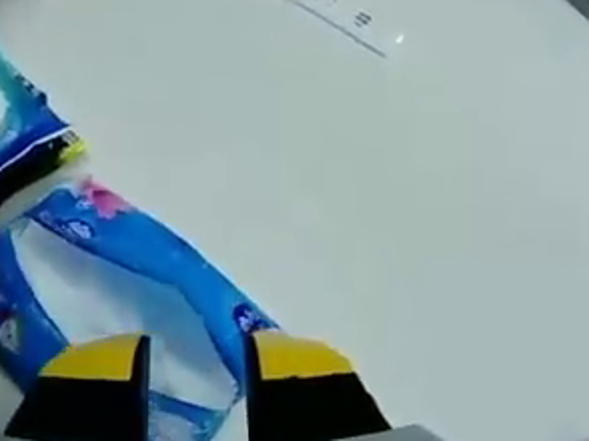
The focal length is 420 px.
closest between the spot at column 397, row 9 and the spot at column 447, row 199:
the spot at column 447, row 199
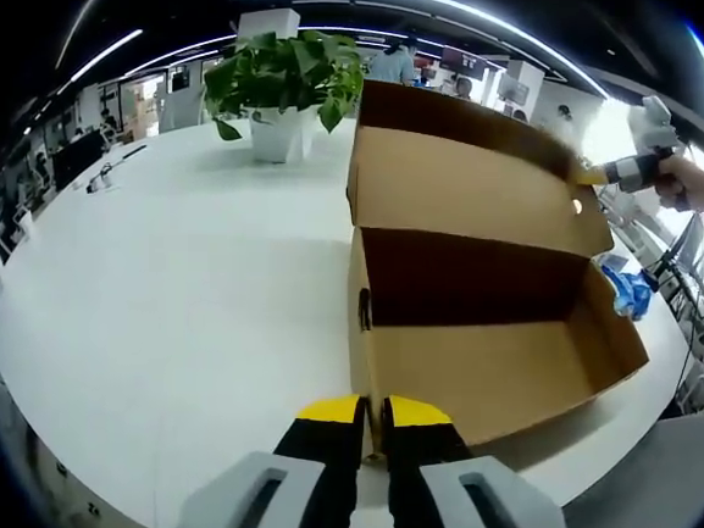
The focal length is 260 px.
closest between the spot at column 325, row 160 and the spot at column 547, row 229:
the spot at column 547, row 229
